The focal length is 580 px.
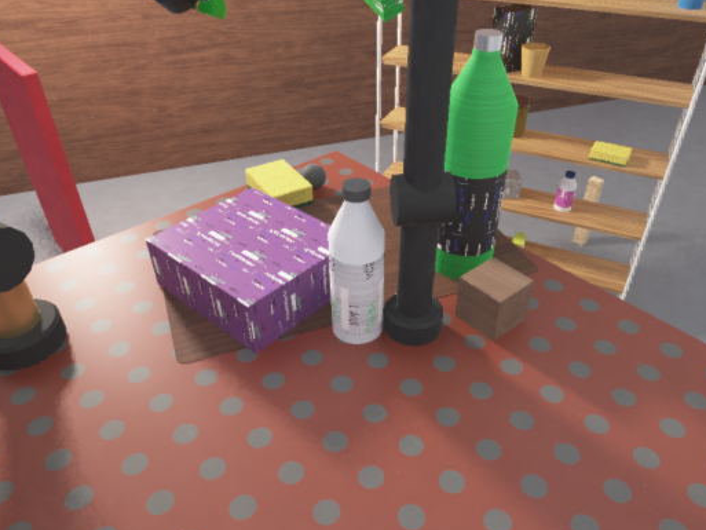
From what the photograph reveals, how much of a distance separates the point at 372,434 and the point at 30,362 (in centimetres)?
40.2

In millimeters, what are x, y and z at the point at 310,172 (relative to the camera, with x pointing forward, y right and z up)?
(974, -71, 153)

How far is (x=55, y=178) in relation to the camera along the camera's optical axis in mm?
1973

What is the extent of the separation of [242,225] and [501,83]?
367 millimetres

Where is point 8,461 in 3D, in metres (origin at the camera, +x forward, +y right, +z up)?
(0.573, -0.339, -0.194)

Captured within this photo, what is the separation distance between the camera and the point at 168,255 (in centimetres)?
72.4

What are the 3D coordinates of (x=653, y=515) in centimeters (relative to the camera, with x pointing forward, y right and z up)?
(51.7, 27.2, -22.7)

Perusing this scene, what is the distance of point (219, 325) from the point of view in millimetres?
719

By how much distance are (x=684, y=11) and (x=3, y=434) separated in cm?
165.7

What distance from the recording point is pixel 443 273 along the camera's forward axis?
0.802m

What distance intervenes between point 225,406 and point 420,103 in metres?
0.371

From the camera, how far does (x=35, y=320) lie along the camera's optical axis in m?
0.679

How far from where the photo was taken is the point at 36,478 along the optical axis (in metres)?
0.557

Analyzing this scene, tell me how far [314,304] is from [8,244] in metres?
0.341

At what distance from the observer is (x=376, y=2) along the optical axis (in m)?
0.923

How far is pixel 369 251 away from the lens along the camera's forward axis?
62.1 cm

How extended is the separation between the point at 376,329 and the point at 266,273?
0.148 meters

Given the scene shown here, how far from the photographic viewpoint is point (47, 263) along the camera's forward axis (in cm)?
83.8
